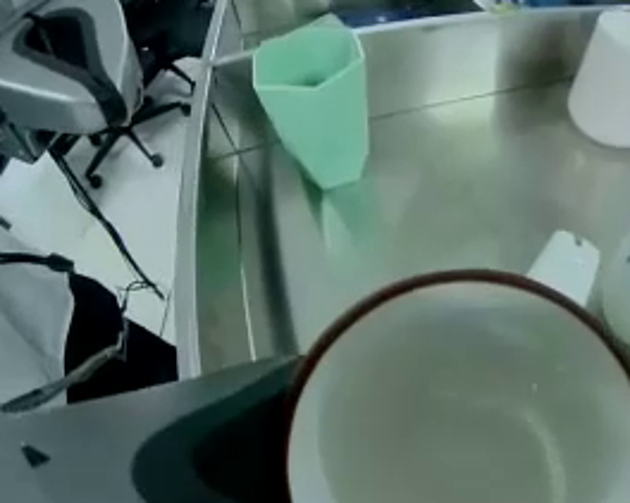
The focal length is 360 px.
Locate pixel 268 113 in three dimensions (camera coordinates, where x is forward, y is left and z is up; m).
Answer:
(0.213, 0.030, 0.079)

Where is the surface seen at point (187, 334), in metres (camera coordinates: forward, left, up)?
(0.148, 0.049, -0.032)

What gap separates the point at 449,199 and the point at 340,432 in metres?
0.190

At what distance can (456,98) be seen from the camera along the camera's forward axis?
28.6 centimetres

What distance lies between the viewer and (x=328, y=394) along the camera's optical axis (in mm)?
96

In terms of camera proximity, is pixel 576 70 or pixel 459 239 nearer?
pixel 459 239

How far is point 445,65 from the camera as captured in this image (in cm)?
25.8

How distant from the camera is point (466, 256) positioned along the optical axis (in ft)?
0.708

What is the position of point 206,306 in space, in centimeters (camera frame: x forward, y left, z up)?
(16.7, 4.7, -2.3)

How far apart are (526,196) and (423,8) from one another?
305mm

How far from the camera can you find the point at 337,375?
0.319ft

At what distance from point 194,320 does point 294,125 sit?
12.0cm

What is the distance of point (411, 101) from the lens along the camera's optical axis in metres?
0.285

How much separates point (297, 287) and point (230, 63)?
0.516ft

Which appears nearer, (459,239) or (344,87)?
(344,87)

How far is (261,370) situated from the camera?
103mm

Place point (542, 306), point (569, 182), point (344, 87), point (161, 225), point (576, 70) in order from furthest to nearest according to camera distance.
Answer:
1. point (161, 225)
2. point (576, 70)
3. point (569, 182)
4. point (344, 87)
5. point (542, 306)

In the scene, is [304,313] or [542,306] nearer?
[542,306]

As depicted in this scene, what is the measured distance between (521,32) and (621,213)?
0.176 meters

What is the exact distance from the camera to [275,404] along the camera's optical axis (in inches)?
3.89

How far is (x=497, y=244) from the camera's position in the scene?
8.38 inches

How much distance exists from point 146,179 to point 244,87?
1908 millimetres

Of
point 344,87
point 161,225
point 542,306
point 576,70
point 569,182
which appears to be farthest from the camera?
point 161,225
